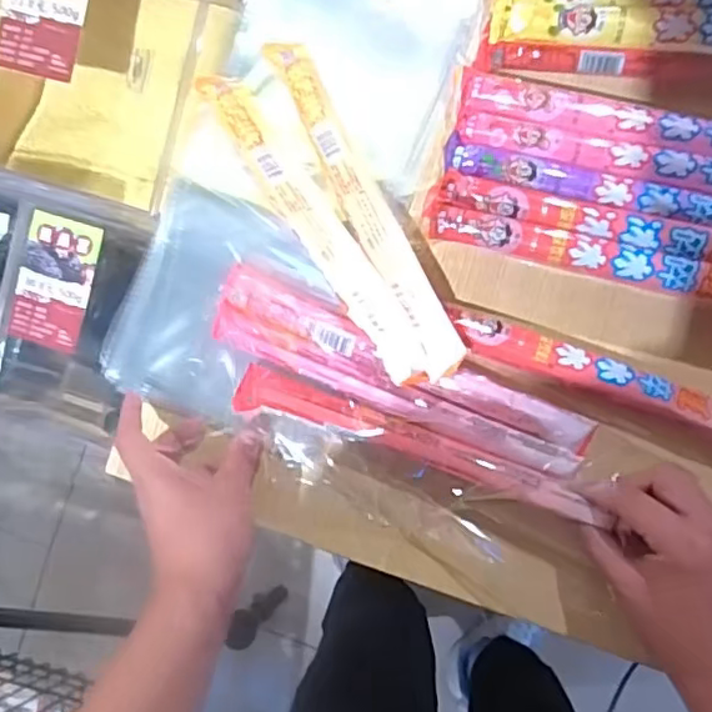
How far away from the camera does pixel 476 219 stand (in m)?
0.468

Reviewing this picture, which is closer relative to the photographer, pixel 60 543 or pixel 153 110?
pixel 153 110

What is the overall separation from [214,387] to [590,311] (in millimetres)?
278

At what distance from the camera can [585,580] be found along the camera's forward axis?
466 mm

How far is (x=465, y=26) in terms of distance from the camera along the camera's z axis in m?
0.518

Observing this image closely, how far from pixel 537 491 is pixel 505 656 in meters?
0.789

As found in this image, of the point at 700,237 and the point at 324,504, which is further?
the point at 324,504

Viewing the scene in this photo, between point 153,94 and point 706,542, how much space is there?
546 mm

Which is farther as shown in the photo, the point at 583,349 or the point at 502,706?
the point at 502,706

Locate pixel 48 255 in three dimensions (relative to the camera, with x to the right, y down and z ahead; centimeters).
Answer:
(-27.3, -8.9, 61.6)

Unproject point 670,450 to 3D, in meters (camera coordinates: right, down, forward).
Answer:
(0.215, 0.065, 0.476)

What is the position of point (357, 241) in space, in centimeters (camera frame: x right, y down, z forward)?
(0.1, -8.2, 49.5)

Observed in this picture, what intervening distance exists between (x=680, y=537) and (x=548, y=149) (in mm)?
257

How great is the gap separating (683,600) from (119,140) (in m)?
0.559

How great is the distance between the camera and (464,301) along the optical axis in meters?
0.508

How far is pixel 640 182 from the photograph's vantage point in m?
0.456

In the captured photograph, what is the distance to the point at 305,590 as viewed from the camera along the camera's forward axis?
4.222ft

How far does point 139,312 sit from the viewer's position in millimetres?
534

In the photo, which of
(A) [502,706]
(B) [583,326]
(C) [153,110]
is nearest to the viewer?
(B) [583,326]

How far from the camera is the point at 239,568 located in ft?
1.390

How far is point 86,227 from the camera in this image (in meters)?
0.608

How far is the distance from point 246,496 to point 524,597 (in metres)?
0.209

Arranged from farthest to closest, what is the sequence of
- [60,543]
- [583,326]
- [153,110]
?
[60,543] → [153,110] → [583,326]
